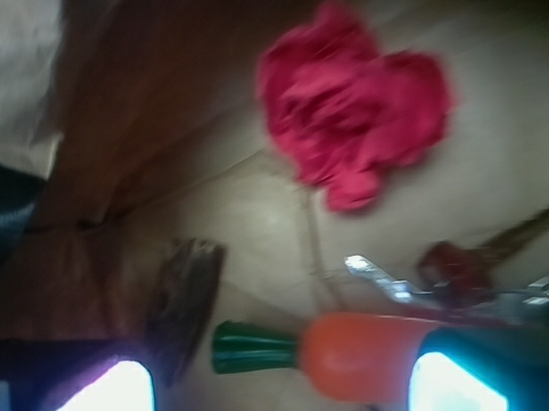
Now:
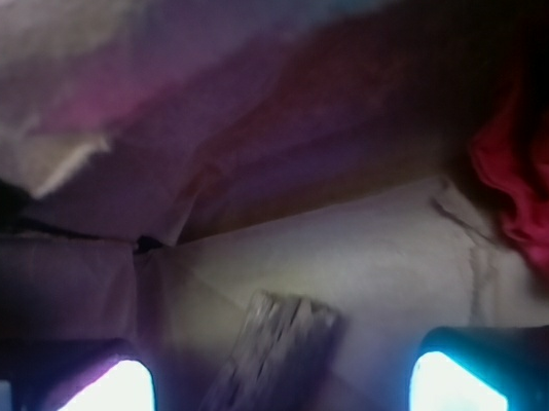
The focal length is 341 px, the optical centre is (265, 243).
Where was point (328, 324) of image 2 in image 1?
[212, 253]
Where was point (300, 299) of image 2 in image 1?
[193, 241]
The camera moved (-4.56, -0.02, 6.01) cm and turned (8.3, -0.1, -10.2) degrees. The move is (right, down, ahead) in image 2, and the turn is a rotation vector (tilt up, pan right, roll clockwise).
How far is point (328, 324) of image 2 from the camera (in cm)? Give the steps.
Match in image 1: (212, 253)
Lens distortion: small
Corrected for the turn = (212, 253) rotated by (-8.3, 0.1, 10.2) degrees = (207, 293)
Parallax in x = 207 - 328 = -121 px
Pixels from centre = 207 - 265 = -58 px
Depth = (focal length · move right - pixels from centre · move ahead) / parallax = (341 · (-4.56) - (-58) · 6.01) / (-121) = (-1554.96 - (-348.58)) / (-121) = -1206.38 / (-121) = 10.0 cm
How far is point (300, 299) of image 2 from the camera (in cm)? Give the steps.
Match in image 1: (193, 241)
Lens distortion: small
Corrected for the turn = (193, 241) rotated by (-8.3, 0.1, 10.2) degrees = (190, 278)
Parallax in x = 190 - 300 = -110 px
Pixels from centre = 190 - 265 = -75 px
Depth = (focal length · move right - pixels from centre · move ahead) / parallax = (341 · (-4.56) - (-75) · 6.01) / (-110) = (-1554.96 - (-450.75)) / (-110) = -1104.21 / (-110) = 10.0 cm
